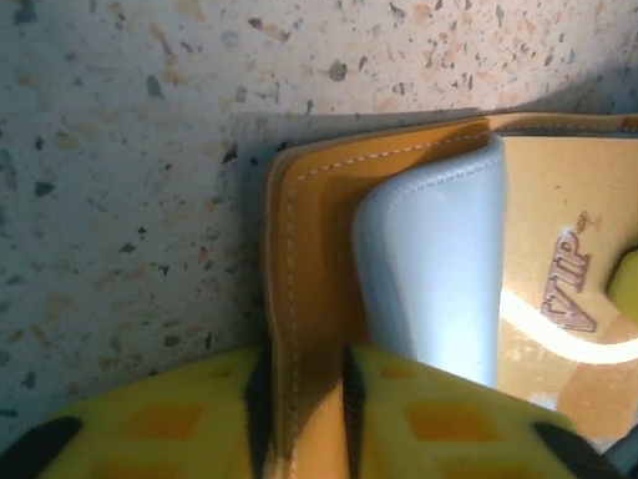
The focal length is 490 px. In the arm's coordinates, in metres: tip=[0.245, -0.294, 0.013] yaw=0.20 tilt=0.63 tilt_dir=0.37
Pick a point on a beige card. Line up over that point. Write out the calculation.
Beige card: pixel (560, 203)
Going straight down, the gripper lands at: (304, 369)
Offset right in the picture ≈ 0.065 m
Offset up in the picture ≈ 0.023 m
Picture right, in the arm's axes = (cos(yaw), sin(yaw)) = (cos(0.20), sin(0.20)) = (0.980, 0.199)
Picture up, in the arm's axes = (-sin(yaw), cos(yaw)) = (-0.199, 0.980)
Move = offset right · picture right + offset up · picture up = 0.065 · (0.980, 0.199) + 0.023 · (-0.199, 0.980) = (0.059, 0.035) m
Goal = tip + move = (0.245, -0.294) + (0.059, 0.035) = (0.304, -0.259) m
Length of the move = √(0.059² + 0.035²) = 0.069 m
Lined up before moving (within 0.02 m)? 0.069 ≥ 0.02, so no
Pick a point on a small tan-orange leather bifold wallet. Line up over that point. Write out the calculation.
Small tan-orange leather bifold wallet: pixel (310, 256)
Going straight down, the gripper lands at: (304, 369)
Offset right in the picture ≈ -0.002 m
Offset up in the picture ≈ 0.027 m
Picture right, in the arm's axes = (cos(yaw), sin(yaw)) = (cos(0.20), sin(0.20)) = (0.980, 0.199)
Picture up, in the arm's axes = (-sin(yaw), cos(yaw)) = (-0.199, 0.980)
Move = offset right · picture right + offset up · picture up = -0.002 · (0.980, 0.199) + 0.027 · (-0.199, 0.980) = (-0.007, 0.026) m
Goal = tip + move = (0.245, -0.294) + (-0.007, 0.026) = (0.238, -0.268) m
Length of the move = √((-0.007)² + 0.026²) = 0.027 m
Lined up before moving (within 0.02 m)? 0.027 ≥ 0.02, so no
